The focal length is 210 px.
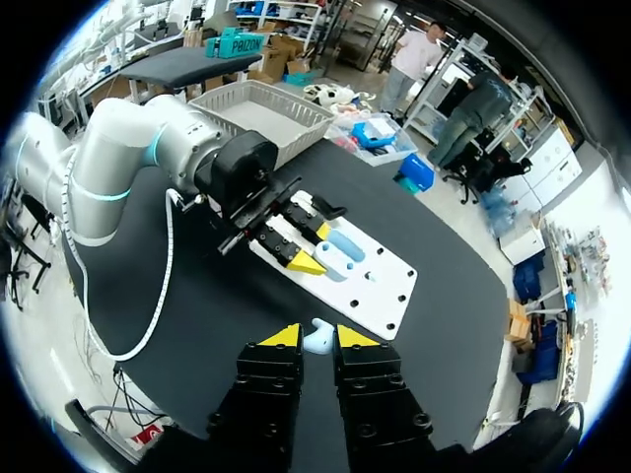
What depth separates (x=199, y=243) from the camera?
312 mm

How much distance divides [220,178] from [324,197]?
0.957 ft

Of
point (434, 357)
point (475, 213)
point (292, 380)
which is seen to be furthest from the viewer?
point (475, 213)

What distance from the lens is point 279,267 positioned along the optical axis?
33.1cm

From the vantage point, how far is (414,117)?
2531mm

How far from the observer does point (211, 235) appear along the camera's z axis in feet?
1.07

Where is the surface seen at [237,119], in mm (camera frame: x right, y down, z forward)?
(-239, -370, 485)

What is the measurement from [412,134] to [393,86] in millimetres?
940

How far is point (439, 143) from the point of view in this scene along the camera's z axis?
190.1 cm

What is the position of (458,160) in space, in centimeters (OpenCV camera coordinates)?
(189.1, -119.0, 218.5)

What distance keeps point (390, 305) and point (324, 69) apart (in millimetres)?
4029

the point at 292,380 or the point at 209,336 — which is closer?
the point at 292,380

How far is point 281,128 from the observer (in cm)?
50.9

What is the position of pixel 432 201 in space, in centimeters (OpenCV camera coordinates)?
(114.7, -47.0, 186.6)

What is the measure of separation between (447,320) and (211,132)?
0.54m

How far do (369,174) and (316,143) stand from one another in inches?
6.52

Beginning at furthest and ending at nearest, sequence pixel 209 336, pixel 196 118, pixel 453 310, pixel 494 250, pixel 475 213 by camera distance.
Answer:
pixel 475 213, pixel 494 250, pixel 453 310, pixel 209 336, pixel 196 118

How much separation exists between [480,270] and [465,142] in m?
2.11

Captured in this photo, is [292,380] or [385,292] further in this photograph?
[385,292]

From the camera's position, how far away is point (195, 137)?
18.4 cm

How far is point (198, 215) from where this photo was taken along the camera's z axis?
13.08 inches

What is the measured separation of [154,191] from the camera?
32.2cm

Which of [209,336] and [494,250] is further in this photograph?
[494,250]
